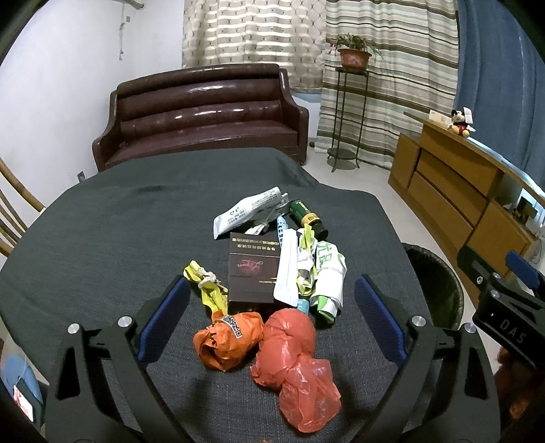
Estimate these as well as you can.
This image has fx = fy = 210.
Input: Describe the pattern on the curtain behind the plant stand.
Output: horizontal stripes
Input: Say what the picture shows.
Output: A dark gripper reaches over a dark table holding a pile of assorted packages and wrapped items, in a room with a brown leather sofa, a potted plant on a stand and wooden drawers.
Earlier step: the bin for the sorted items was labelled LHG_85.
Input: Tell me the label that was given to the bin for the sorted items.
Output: The bin was labelled LHG_85.
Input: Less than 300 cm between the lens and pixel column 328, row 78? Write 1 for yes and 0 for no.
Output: 1
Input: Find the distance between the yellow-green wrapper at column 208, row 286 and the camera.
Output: 17.5 cm
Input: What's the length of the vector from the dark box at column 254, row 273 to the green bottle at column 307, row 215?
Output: 11.1 cm
